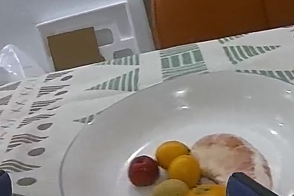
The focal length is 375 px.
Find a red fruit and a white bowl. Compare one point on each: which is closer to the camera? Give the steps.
Red fruit: at (144, 170), depth ~ 28.4 cm
White bowl: at (206, 96), depth ~ 34.1 cm
Comparison: 28.4 < 34.1
Closer to the camera: red fruit
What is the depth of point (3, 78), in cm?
172.1
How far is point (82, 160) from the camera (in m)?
0.300
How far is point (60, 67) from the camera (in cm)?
185.1
